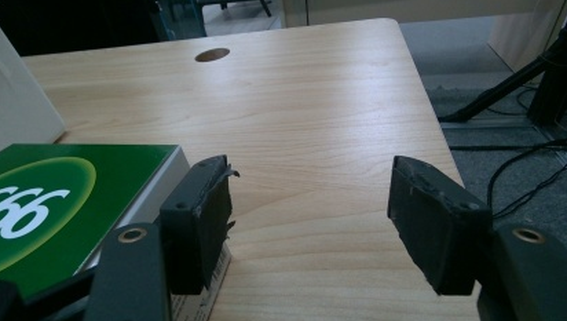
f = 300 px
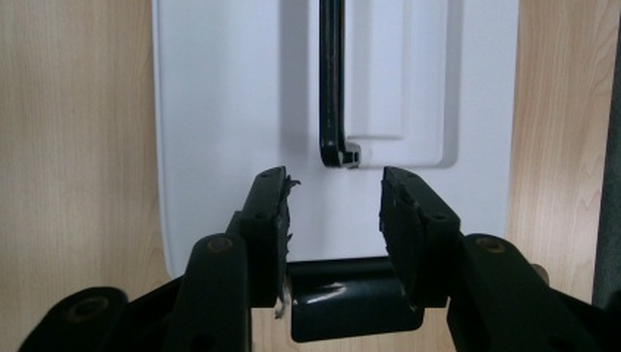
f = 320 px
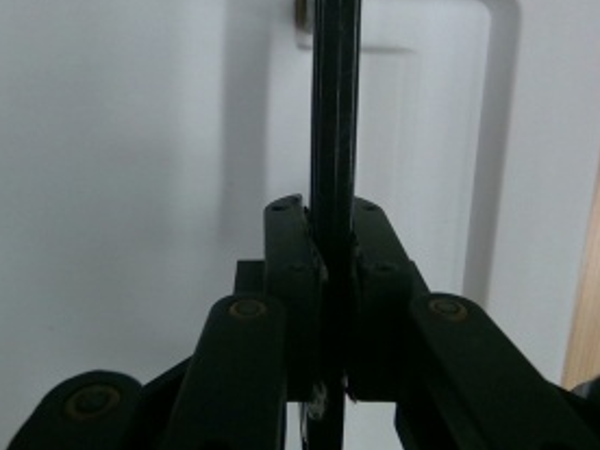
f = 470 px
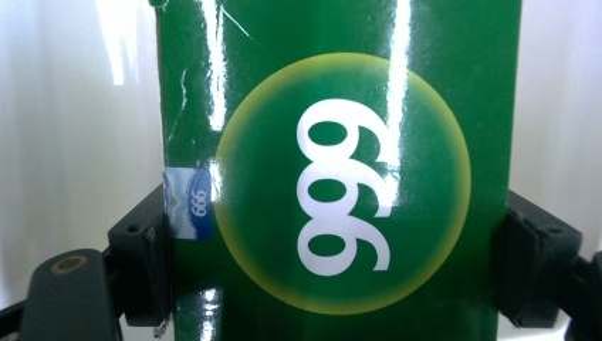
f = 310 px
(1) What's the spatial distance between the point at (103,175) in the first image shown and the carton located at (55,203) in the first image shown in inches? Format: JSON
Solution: {"estimate_in": 0.6}
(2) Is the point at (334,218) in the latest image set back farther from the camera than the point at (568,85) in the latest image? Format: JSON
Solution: {"estimate": false}
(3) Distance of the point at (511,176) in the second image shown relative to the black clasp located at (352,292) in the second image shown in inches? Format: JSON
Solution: {"estimate_in": 10.7}
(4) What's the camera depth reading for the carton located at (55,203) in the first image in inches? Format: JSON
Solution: {"estimate_in": 3.6}
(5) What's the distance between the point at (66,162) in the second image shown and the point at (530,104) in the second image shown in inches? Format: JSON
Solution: {"estimate_in": 17.3}
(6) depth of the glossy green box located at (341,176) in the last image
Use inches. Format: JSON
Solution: {"estimate_in": 2.8}
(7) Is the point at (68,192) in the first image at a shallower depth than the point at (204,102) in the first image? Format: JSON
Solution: {"estimate": true}
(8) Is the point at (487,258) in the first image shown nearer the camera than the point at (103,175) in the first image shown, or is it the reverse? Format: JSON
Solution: {"estimate": "point at (487,258) in the first image shown"}
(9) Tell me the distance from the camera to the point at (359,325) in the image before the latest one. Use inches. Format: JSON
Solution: {"estimate_in": 3.2}
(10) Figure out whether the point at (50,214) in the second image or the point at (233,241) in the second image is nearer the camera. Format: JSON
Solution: {"estimate": "point at (233,241) in the second image"}
